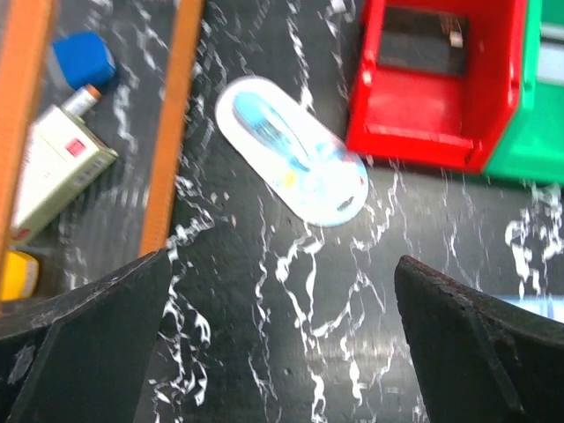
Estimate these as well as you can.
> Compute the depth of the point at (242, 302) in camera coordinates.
About 13.6 inches
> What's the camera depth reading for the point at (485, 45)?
About 13.0 inches
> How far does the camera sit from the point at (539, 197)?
About 13.8 inches
